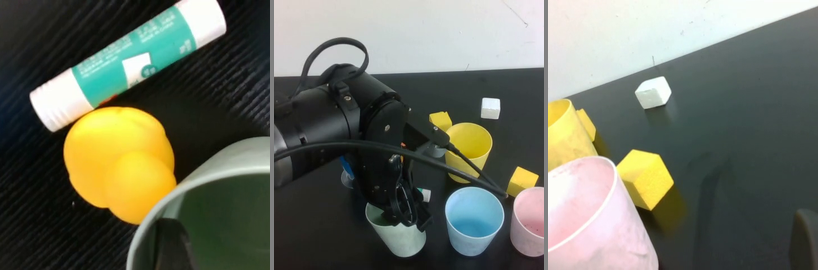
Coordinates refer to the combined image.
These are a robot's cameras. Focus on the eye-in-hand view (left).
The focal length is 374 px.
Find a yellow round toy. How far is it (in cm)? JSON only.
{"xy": [119, 162], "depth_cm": 14.8}
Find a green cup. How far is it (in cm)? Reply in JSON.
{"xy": [227, 204], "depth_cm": 17.7}
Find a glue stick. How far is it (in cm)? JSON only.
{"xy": [128, 62], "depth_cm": 15.3}
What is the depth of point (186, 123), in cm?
17.6
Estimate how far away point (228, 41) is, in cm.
16.8
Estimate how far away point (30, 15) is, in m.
0.17
